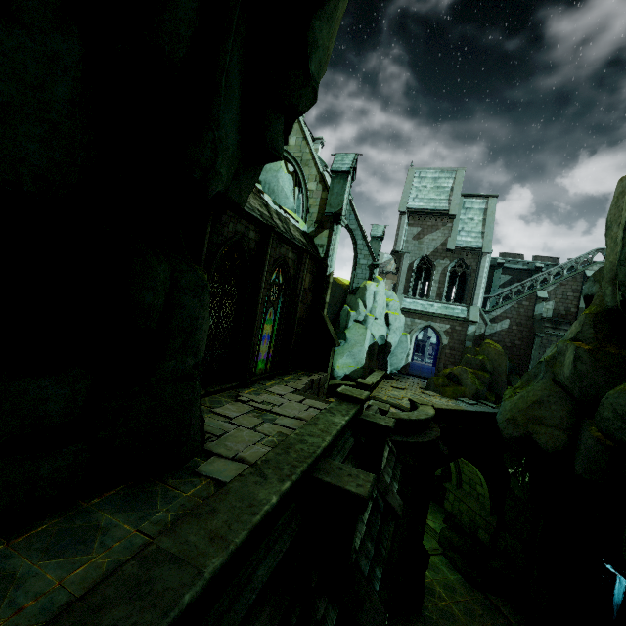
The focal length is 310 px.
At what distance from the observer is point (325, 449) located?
5875mm

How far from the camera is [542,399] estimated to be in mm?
14938

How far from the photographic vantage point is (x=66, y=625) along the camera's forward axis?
2.18m

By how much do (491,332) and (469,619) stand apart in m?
21.7

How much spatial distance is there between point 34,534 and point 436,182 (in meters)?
36.3

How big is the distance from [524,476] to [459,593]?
6.67 m

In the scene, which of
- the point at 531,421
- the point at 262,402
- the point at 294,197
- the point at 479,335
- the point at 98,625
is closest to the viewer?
the point at 98,625

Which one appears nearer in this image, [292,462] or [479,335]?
[292,462]

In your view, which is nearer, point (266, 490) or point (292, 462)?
point (266, 490)

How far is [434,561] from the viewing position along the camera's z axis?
17.2 metres

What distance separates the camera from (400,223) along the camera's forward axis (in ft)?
104

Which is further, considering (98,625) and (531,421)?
(531,421)

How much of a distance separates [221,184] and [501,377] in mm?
26685

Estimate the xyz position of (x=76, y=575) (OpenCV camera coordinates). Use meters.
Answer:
(-2.48, 2.76, 3.29)

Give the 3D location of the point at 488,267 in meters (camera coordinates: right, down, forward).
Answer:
(16.31, -4.23, 29.08)

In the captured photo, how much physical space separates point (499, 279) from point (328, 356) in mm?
24192

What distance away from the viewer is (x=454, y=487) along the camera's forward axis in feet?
68.7

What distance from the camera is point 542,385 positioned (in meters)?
15.3

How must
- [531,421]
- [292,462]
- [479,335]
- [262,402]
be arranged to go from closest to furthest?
[292,462]
[262,402]
[531,421]
[479,335]

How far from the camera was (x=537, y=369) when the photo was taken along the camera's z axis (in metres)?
17.1

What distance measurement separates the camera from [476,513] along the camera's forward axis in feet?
62.8

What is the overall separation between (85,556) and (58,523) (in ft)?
2.37

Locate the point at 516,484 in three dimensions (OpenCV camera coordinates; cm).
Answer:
(1066, 897, 1636)
